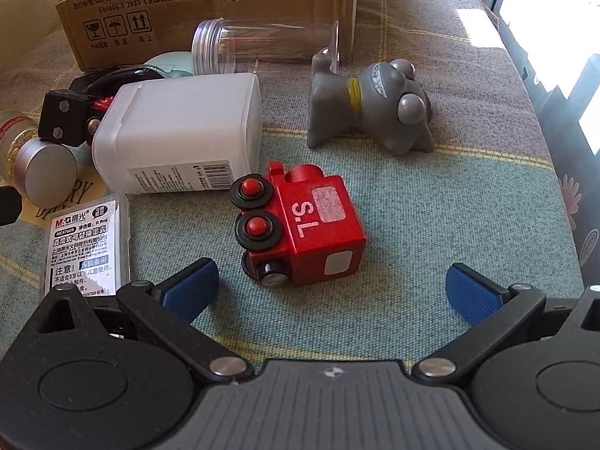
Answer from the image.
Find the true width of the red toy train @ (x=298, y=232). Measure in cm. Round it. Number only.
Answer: 5
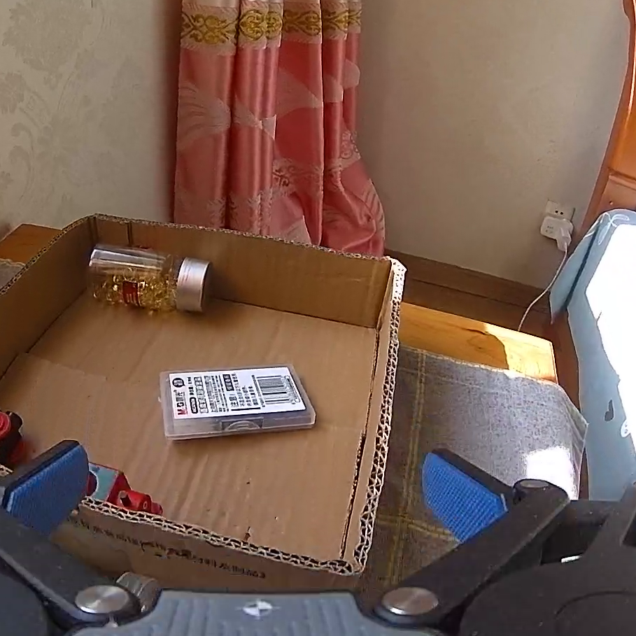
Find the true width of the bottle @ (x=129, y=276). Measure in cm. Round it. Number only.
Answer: 4
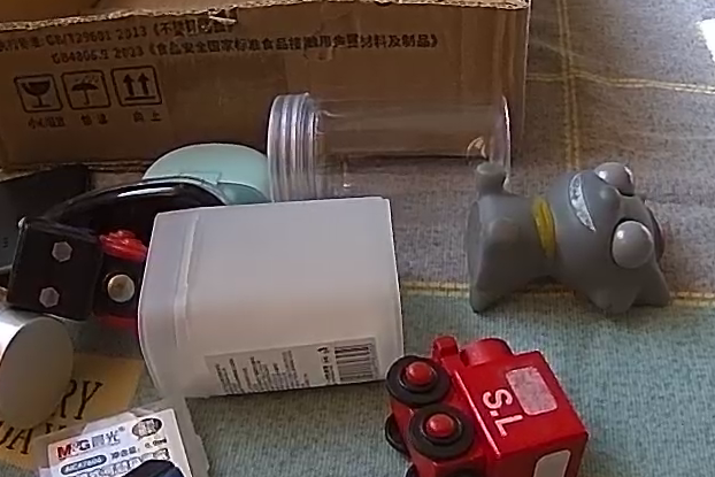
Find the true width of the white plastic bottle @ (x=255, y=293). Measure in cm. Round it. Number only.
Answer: 8
